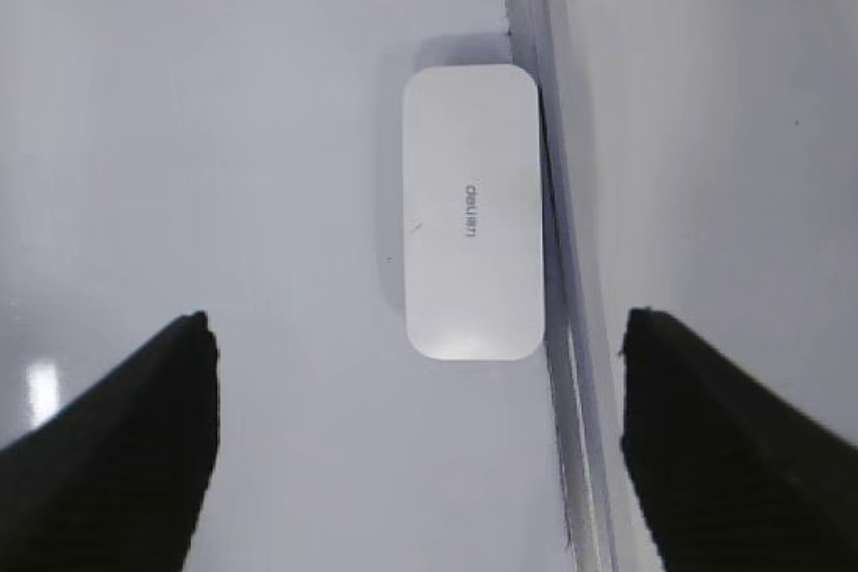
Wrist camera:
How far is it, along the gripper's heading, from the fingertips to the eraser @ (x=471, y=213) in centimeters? 21.7cm
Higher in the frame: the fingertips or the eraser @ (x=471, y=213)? the eraser @ (x=471, y=213)
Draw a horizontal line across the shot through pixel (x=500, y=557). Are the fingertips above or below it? above
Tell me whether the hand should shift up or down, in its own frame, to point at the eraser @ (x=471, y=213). down
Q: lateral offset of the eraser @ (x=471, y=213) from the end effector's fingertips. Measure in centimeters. right by 2.9cm
